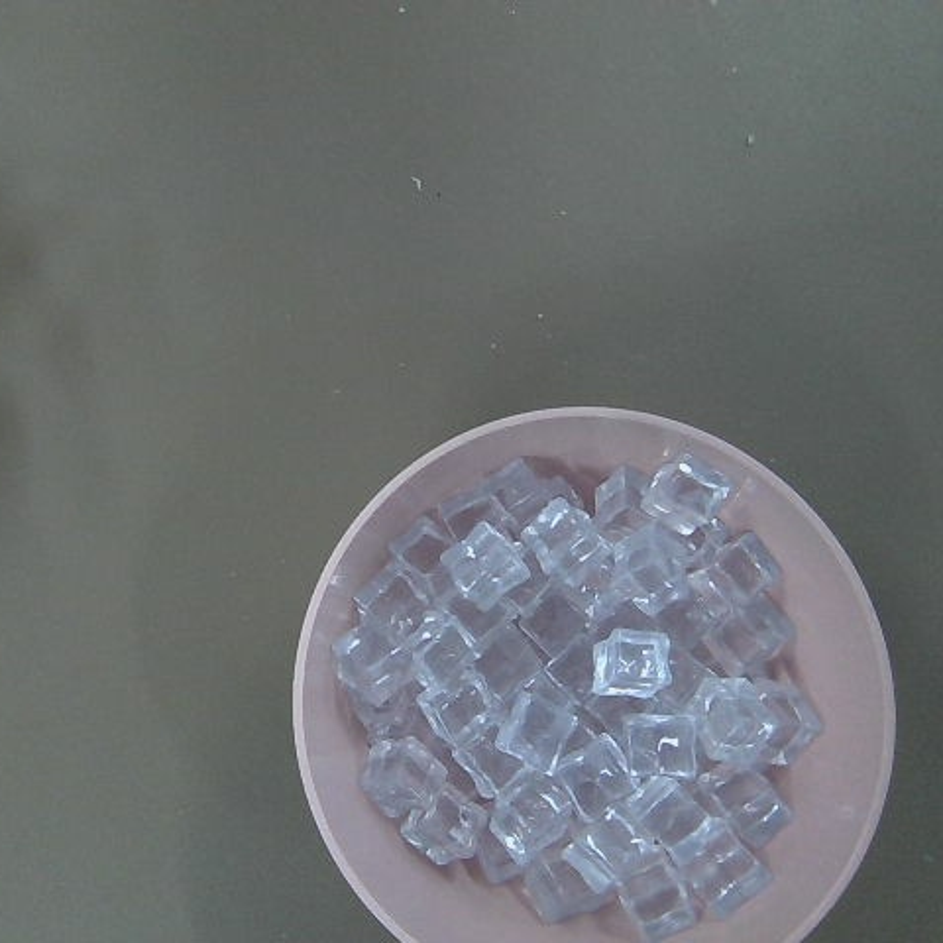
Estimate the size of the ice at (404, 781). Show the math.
True size ≈ 3.0 cm
Opposite edges: (371, 748), (428, 804)
Size in pixels = √((428 − 371)² + (804 − 748)²) = 80 px
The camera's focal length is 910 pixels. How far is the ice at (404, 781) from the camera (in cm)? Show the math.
Distance from the camera = focal length × true size / size in pixels = 910 × 3.0 / 80 = 34.1 cm
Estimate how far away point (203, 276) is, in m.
0.425
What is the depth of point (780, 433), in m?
0.404
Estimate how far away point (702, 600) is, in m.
0.342
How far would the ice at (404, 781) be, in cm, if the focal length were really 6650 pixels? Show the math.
Distance from the camera = focal length × true size / size in pixels = 6650 × 3.0 / 80 = 249.4 cm
